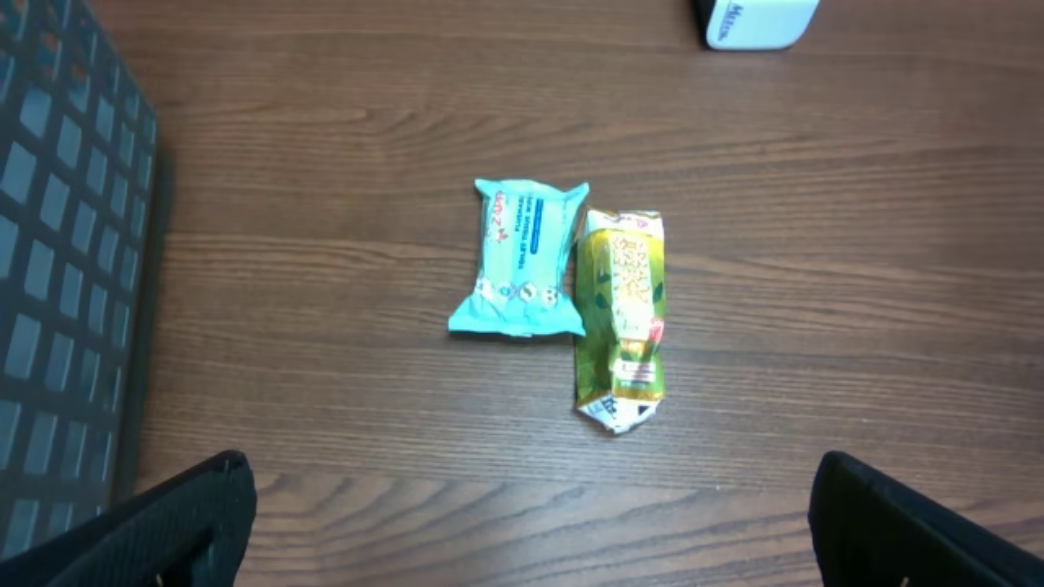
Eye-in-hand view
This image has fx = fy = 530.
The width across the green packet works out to 51 mm.
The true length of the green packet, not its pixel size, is 140 mm.
